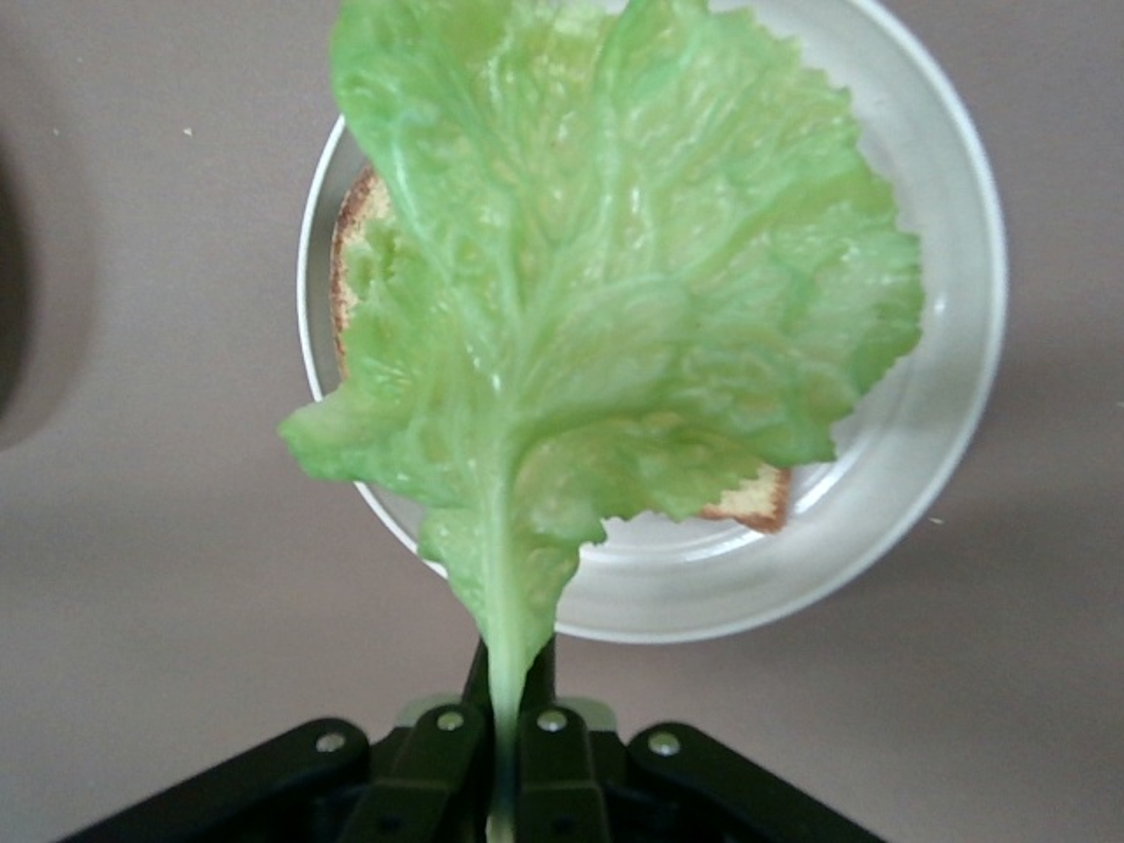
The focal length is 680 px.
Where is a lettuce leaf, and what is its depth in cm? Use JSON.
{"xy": [599, 315], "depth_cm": 11.2}
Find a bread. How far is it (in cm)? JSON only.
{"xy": [754, 501], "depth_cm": 19.9}
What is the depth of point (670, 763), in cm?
10.4
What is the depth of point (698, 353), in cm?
11.5
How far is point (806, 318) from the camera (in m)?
0.112
